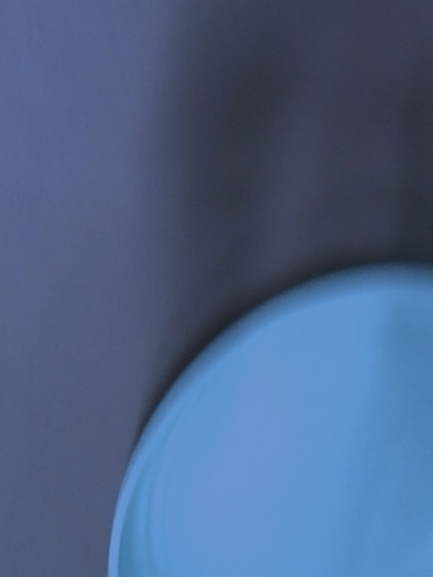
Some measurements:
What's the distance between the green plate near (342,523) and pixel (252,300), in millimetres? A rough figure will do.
104 mm

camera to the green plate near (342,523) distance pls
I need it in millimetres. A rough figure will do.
274 mm

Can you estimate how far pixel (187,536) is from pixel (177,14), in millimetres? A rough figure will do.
193 mm

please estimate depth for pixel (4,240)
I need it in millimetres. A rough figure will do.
223 mm

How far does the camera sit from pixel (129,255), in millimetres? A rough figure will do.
232 mm

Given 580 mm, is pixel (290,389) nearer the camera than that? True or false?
true

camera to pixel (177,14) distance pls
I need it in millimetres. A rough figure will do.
211 mm

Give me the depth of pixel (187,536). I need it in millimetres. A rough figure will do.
260 mm

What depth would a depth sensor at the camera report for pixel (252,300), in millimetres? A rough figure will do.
246 mm

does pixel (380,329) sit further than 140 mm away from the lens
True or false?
true

